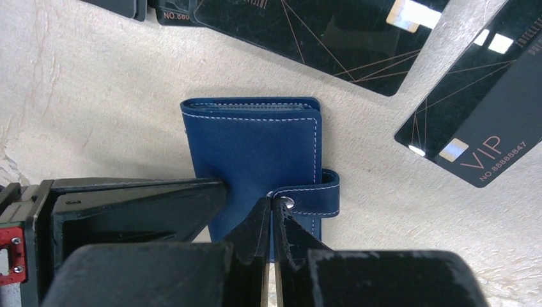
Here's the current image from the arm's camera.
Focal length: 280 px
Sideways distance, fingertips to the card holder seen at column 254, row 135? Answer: left: 9 mm
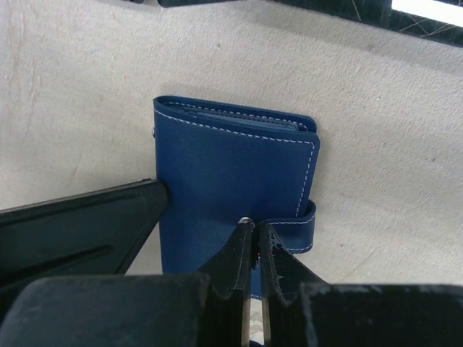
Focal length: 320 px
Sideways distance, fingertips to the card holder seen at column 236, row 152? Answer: left: 9 mm
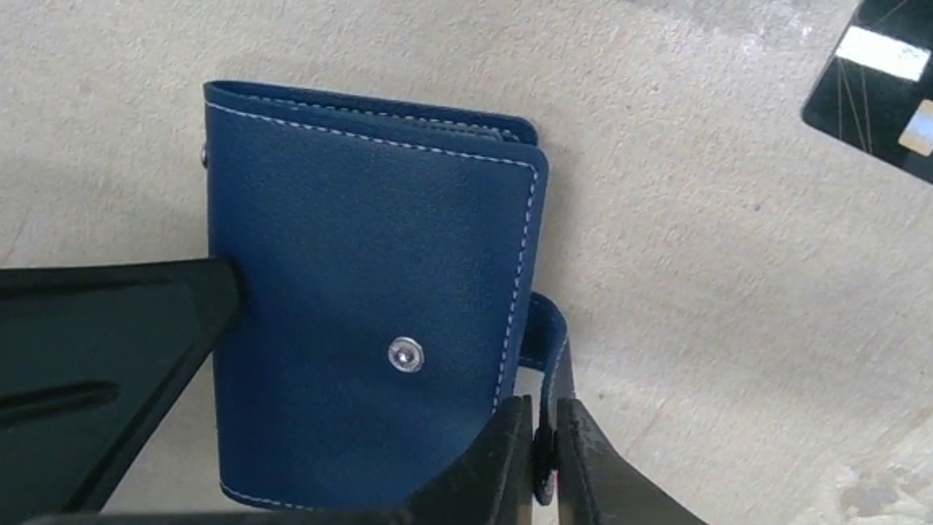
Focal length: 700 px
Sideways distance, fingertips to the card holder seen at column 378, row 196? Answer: left: 35 mm
